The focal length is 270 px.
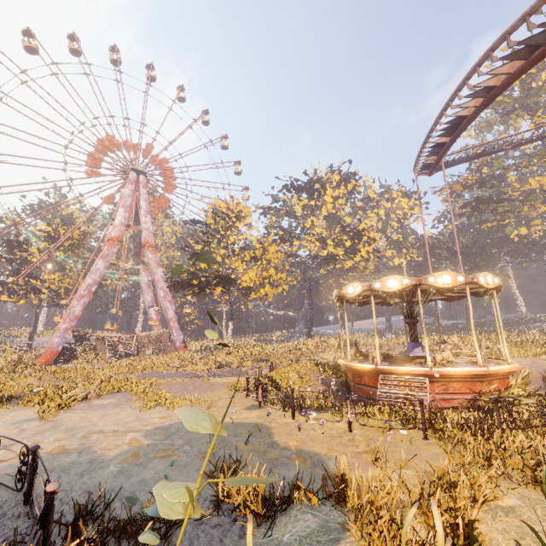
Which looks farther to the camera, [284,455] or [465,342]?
[465,342]

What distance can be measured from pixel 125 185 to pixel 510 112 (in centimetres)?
5784

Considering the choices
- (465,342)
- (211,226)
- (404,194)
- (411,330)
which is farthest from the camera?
(404,194)

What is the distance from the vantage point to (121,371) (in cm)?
2498

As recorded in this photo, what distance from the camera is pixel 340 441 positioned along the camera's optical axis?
743cm

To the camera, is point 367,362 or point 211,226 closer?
point 367,362

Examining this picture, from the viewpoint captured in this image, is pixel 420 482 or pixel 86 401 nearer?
pixel 420 482

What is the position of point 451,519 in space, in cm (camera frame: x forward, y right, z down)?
(422, 276, 381)

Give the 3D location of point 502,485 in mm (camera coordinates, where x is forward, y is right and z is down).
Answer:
(5293, 4441, 4127)

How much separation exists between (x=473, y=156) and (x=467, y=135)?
75.6ft

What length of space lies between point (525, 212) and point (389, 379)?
43900 mm

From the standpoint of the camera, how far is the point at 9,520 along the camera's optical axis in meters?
4.48

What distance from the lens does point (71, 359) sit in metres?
31.1

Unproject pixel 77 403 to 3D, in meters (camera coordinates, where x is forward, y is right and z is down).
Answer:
(11.91, -8.54, 5.72)

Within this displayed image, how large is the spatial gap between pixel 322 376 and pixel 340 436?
7.89 metres

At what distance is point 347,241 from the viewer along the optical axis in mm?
41625

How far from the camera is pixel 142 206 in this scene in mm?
39562

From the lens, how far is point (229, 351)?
29812 millimetres

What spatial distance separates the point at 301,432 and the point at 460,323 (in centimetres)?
6585

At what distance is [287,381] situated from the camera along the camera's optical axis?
14.8m

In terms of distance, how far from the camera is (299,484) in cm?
470

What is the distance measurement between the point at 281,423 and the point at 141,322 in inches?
2893

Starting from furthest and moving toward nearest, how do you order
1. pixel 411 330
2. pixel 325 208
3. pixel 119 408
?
pixel 325 208 > pixel 411 330 > pixel 119 408
